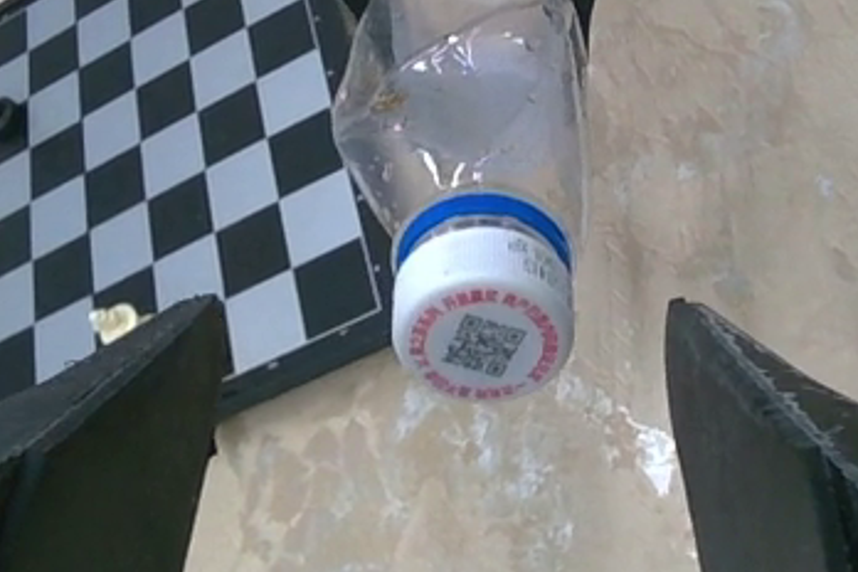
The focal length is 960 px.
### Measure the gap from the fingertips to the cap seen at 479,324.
0.7 centimetres

